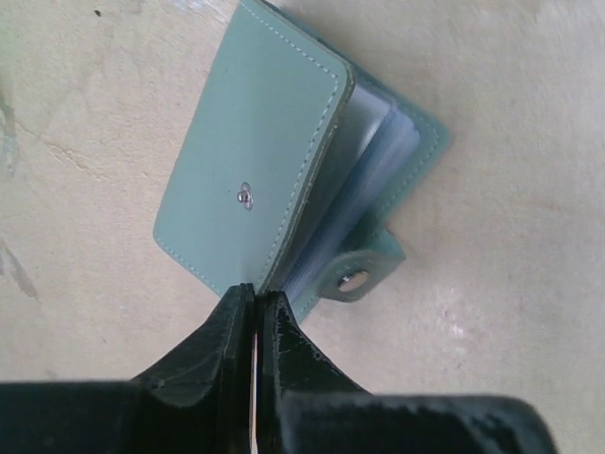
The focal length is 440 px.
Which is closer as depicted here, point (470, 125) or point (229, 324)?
point (229, 324)

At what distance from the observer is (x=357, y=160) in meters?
0.153

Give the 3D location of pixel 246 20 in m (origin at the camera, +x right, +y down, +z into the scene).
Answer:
(-0.017, -0.061, 0.129)

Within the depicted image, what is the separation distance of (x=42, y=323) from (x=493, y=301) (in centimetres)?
24.9

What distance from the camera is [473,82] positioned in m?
0.142

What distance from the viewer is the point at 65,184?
21.8 centimetres

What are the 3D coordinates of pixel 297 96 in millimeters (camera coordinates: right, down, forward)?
(-2, -37, 126)

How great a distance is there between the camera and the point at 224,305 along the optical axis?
0.121 meters

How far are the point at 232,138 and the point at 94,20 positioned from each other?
10.2 cm

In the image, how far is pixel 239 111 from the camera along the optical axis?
13.5 cm

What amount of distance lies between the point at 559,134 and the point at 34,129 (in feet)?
0.756

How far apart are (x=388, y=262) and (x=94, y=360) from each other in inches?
7.45

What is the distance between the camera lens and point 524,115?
0.140 metres

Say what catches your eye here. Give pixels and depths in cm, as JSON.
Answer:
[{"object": "card holder", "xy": [252, 182], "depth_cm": 13.8}, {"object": "desk", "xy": [557, 182], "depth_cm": 14.3}]

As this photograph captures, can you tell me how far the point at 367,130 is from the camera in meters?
0.149

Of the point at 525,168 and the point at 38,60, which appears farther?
the point at 38,60

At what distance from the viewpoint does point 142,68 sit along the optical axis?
0.600 ft

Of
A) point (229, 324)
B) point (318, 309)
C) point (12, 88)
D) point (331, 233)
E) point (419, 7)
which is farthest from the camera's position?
point (12, 88)
